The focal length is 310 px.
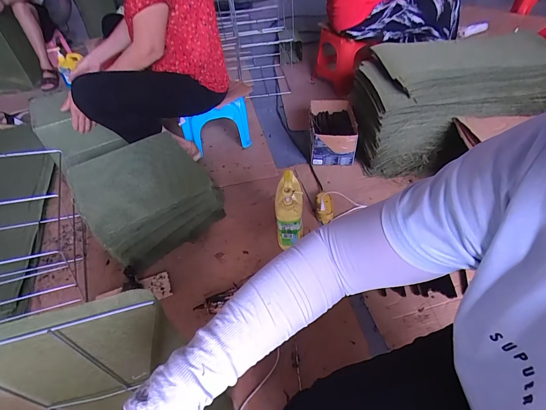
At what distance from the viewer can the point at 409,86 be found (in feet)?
3.17

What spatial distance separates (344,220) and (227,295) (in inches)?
22.56

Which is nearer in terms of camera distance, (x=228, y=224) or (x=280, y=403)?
(x=280, y=403)

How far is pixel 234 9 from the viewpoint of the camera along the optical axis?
179.1 centimetres

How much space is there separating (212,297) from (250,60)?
1578 mm

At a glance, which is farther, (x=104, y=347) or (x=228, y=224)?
(x=228, y=224)

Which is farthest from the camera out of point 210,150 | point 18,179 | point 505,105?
point 210,150

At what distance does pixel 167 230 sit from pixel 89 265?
264 mm

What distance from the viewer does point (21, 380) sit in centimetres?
45.5

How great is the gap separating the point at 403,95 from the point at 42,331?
1065mm

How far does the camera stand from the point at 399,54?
1.21 meters

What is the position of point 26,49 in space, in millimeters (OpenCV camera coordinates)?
(-1416, -893, 1792)

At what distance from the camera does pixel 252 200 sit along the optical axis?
1.13m

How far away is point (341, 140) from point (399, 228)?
935 mm

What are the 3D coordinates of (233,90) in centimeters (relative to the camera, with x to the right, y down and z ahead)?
(-15.7, -45.5, 123.8)

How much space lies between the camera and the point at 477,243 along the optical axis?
0.24 m

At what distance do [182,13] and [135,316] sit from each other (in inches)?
35.26

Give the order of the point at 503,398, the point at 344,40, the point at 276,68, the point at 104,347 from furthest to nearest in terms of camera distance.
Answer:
1. the point at 276,68
2. the point at 344,40
3. the point at 104,347
4. the point at 503,398

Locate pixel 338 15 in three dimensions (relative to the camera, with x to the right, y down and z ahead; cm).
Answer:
(30.5, -87.8, 144.9)

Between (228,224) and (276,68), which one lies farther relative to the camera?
(276,68)

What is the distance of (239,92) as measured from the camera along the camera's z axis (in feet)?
4.26

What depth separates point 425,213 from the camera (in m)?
0.26

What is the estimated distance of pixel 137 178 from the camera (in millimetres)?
893
